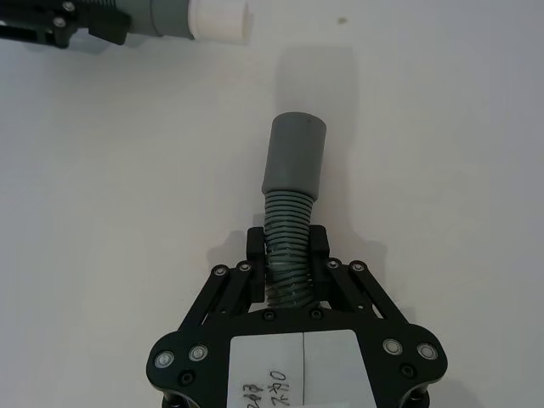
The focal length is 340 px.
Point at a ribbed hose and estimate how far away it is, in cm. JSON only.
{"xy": [288, 223], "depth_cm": 16.0}
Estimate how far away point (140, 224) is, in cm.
16.6
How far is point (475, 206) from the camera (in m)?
0.156
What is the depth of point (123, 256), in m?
0.165
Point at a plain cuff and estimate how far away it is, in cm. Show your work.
Location: (297, 156)
Endpoints: (290, 190), (300, 112)
Size in the image = sqrt((300 - 290)**2 + (190 - 112)**2) = 79 px
True size ~ 4.0 cm
Distance from the camera = focal length * true size / size in the image = 340 * 4.0 / 79 = 17.2 cm
